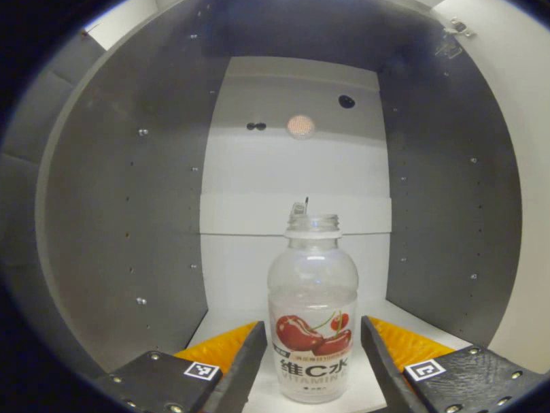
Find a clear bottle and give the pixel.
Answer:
[313, 313]

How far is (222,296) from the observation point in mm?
362

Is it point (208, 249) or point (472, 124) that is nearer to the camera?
point (472, 124)

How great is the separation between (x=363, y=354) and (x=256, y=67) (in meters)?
0.641

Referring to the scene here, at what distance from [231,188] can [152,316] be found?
0.268 metres

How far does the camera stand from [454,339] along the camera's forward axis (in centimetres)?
16.5

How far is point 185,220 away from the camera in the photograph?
30.2 centimetres

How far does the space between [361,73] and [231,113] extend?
35.2 centimetres

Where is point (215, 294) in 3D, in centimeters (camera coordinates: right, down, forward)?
(-11.4, 18.1, 36.2)

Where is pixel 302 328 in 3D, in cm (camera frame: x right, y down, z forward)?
(1.5, 9.0, 11.9)

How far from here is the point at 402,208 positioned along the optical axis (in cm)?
36.0

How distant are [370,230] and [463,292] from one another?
0.230m

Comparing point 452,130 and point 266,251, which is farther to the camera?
point 266,251

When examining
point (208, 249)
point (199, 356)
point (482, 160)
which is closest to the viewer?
point (199, 356)

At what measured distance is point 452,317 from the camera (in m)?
0.190

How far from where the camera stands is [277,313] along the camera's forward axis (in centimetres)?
13.0

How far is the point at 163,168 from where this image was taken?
0.727 ft

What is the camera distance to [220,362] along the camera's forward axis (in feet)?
0.319

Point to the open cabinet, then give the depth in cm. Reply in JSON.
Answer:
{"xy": [147, 218], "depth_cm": 18.9}
